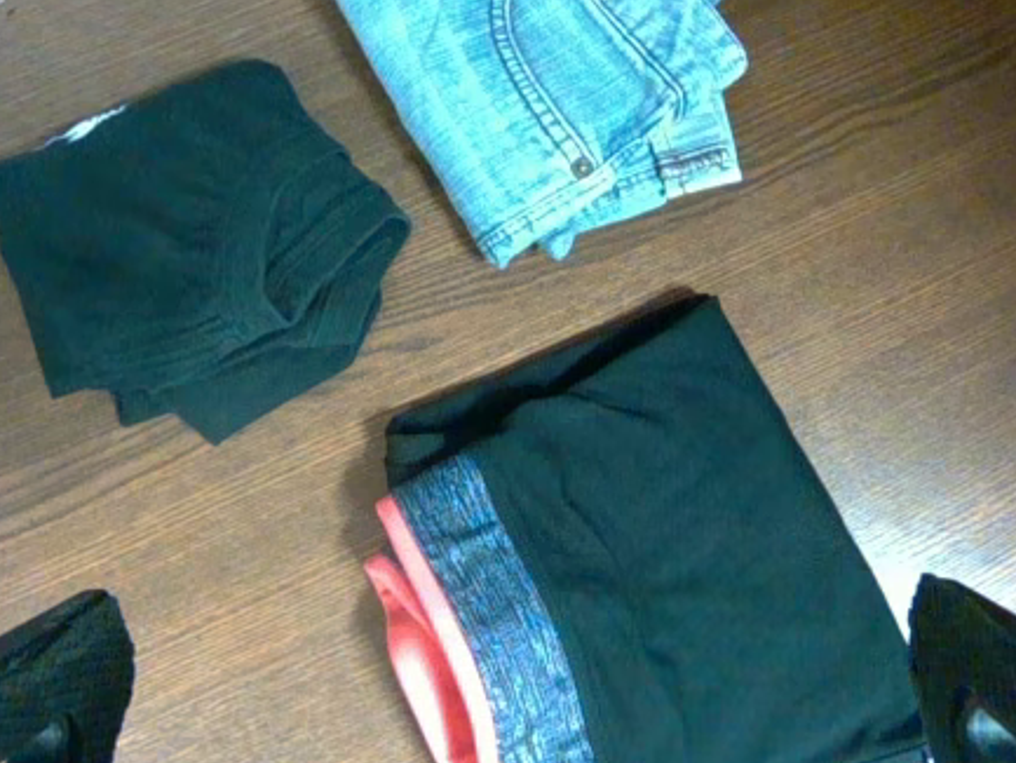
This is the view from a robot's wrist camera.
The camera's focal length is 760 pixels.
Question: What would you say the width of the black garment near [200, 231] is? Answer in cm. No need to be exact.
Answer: 16 cm

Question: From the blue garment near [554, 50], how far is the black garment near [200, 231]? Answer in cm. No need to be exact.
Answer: 18 cm

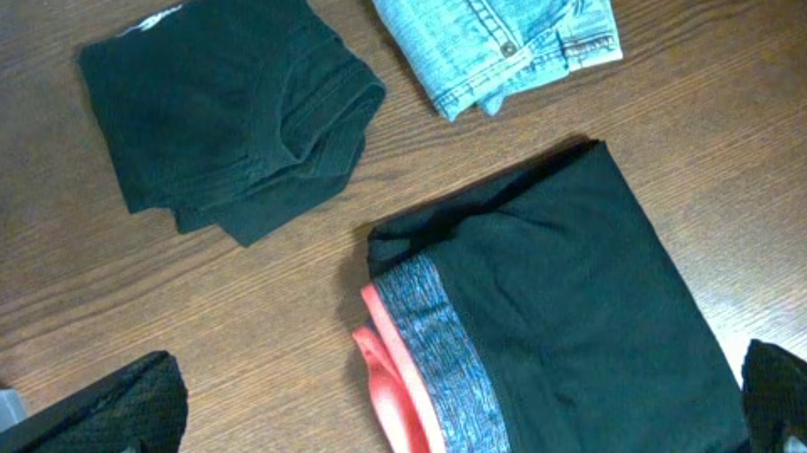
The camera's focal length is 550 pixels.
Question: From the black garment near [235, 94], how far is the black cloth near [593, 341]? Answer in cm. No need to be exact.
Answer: 27 cm

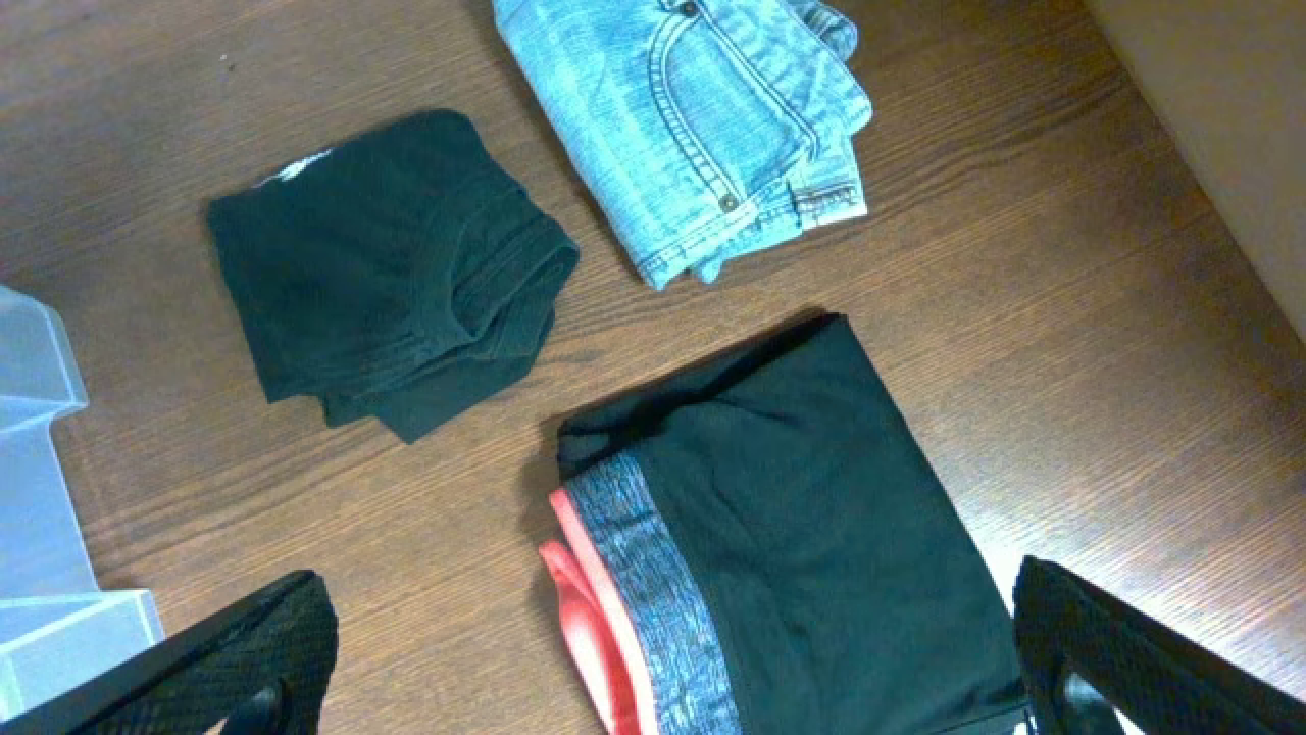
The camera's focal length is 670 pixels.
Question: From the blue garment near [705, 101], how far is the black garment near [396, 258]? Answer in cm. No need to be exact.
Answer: 18 cm

